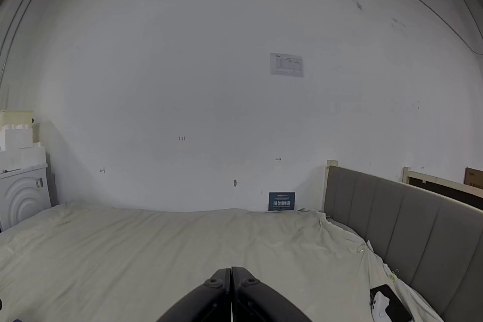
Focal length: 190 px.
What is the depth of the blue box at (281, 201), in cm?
130.1
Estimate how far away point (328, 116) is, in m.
1.118
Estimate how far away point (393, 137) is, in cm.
112.6
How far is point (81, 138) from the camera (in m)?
1.132
